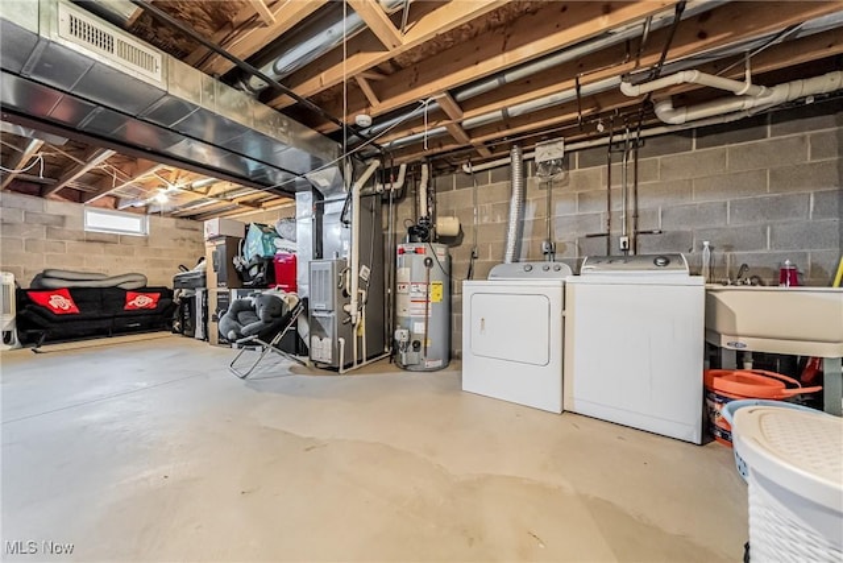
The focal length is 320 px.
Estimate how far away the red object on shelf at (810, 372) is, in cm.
200.6
